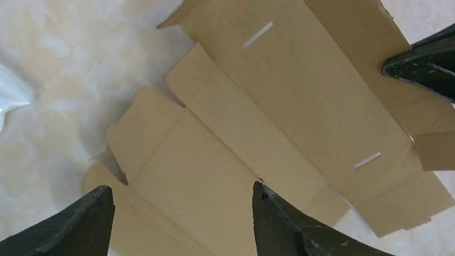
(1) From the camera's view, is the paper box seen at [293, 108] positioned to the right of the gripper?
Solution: Yes
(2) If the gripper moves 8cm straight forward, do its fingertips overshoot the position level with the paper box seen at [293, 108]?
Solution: No
